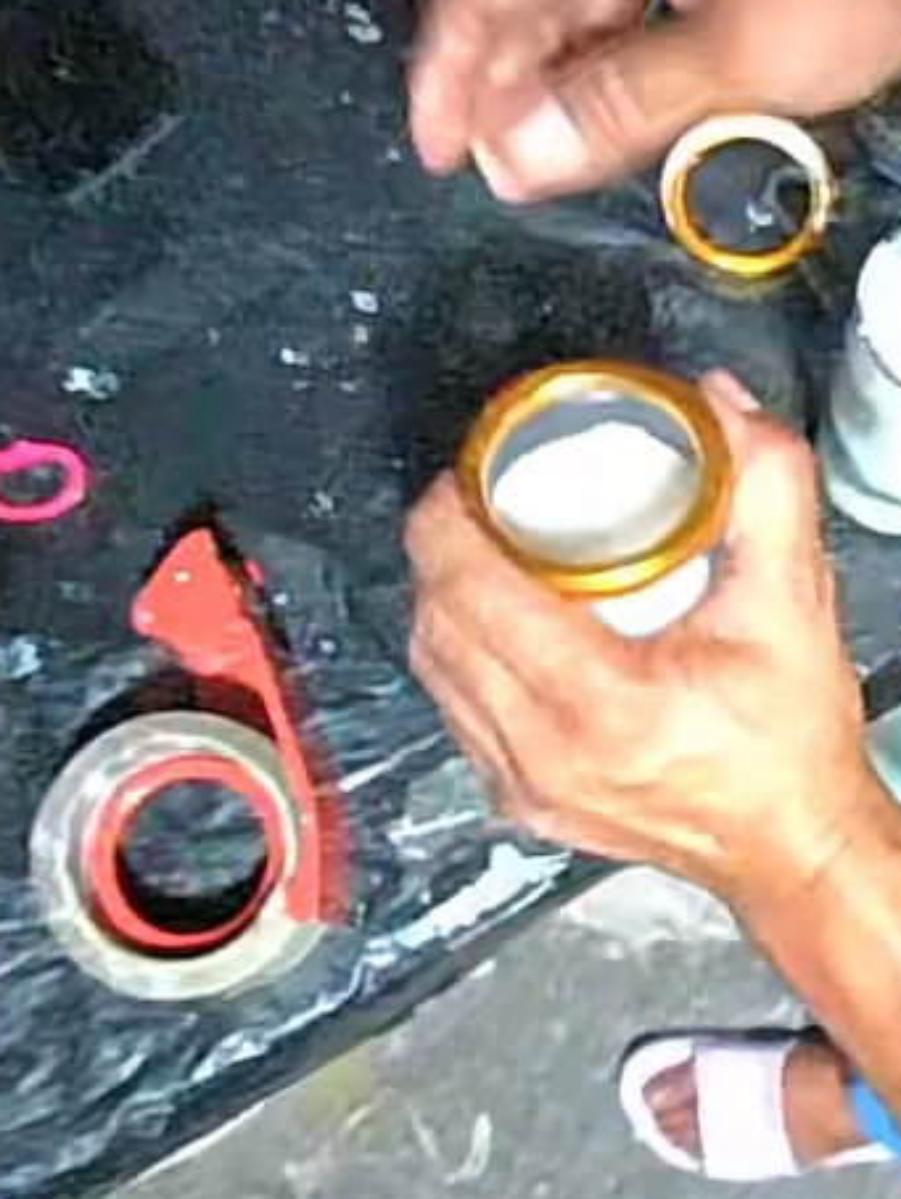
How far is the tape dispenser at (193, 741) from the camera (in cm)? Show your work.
Edge pixels: (193, 528), (193, 1001)
Real size ≈ 17.3 cm
Size in pixels = 1001 - 528 = 473 px
Focal length ≈ 1520 px
Distance from the camera = focal length · real size / size in pixels = 1520 · 17.3 / 473 = 55.6 cm
